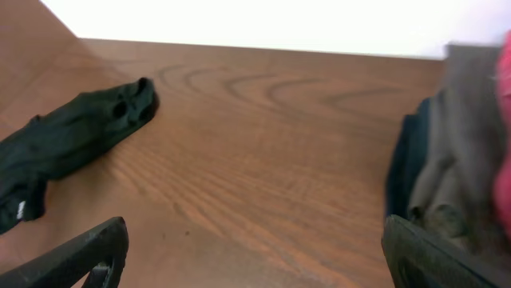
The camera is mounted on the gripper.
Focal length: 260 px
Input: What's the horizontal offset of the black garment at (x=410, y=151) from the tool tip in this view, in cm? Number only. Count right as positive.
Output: +17.5
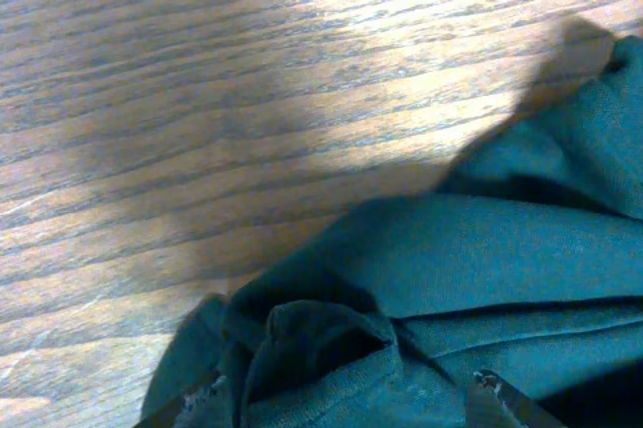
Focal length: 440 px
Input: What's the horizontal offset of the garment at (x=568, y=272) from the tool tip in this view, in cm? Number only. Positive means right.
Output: +7.9
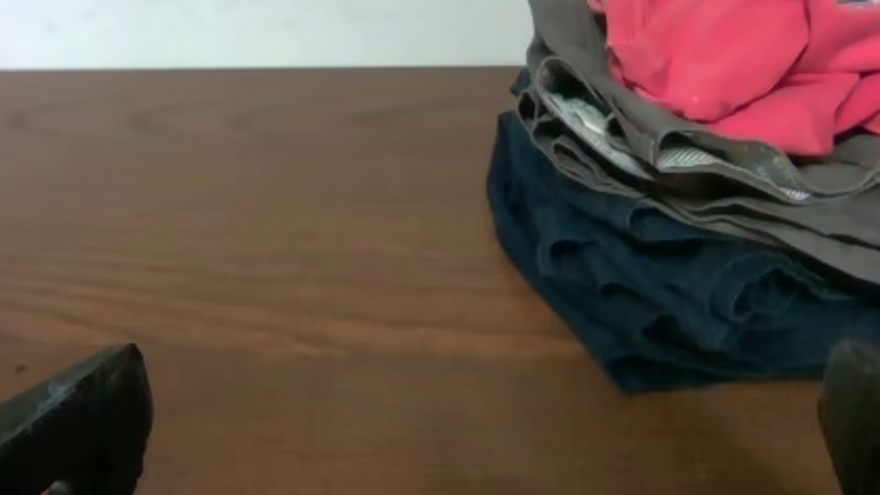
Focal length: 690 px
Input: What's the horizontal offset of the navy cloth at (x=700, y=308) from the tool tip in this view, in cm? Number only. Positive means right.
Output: +9.5
